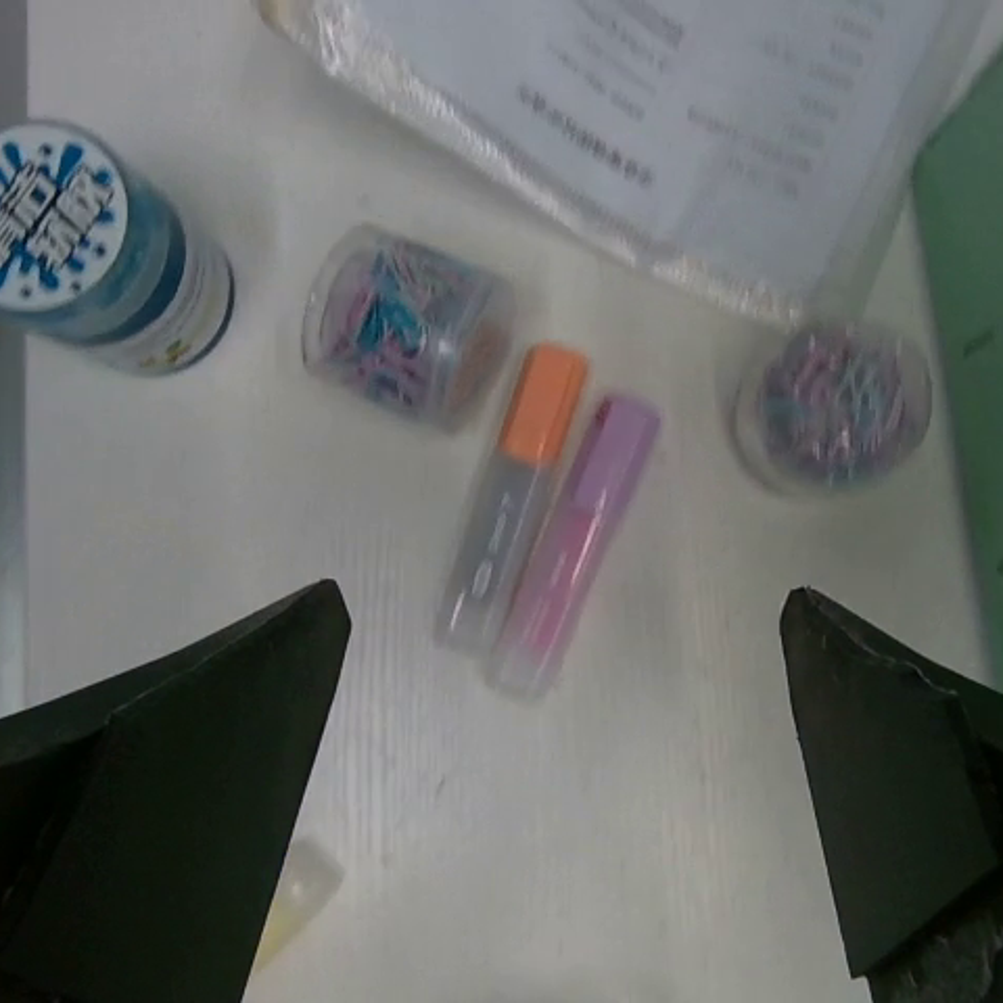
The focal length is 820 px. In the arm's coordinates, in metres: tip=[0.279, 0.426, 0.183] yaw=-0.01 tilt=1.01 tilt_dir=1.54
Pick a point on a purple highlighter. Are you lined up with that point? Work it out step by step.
Purple highlighter: at (577, 544)
Going straight down, the gripper lands at: (566, 608)
Gap right in the picture: about 0.005 m
Gap up in the picture: about 0.023 m
Picture right, in the arm's axes = (cos(yaw), sin(yaw)) = (cos(-0.01), sin(-0.01)) = (1.000, -0.010)
Picture up, in the arm's axes = (-sin(yaw), cos(yaw)) = (0.010, 1.000)
Move = gap right * picture right + gap up * picture up = 0.005 * (1.000, -0.010) + 0.023 * (0.010, 1.000) = (0.005, 0.023) m
Goal = tip + move = (0.279, 0.426) + (0.005, 0.023) = (0.284, 0.449) m
Distance to move = sqrt(0.005^2 + 0.023^2) = 0.024 m
Lined up (within 0.02 m)? 0.024 >= 0.02, so no
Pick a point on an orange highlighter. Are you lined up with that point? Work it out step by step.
Orange highlighter: at (515, 492)
Going straight down, the gripper lands at: (566, 608)
Gap right in the picture: about -0.018 m
Gap up in the picture: about 0.042 m
Picture right, in the arm's axes = (cos(yaw), sin(yaw)) = (cos(-0.01), sin(-0.01)) = (1.000, -0.010)
Picture up, in the arm's axes = (-sin(yaw), cos(yaw)) = (0.010, 1.000)
Move = gap right * picture right + gap up * picture up = -0.018 * (1.000, -0.010) + 0.042 * (0.010, 1.000) = (-0.018, 0.042) m
Goal = tip + move = (0.279, 0.426) + (-0.018, 0.042) = (0.261, 0.468) m
Distance to move = sqrt((-0.018)^2 + 0.042^2) = 0.046 m
Lined up (within 0.02 m)? 0.046 >= 0.02, so no
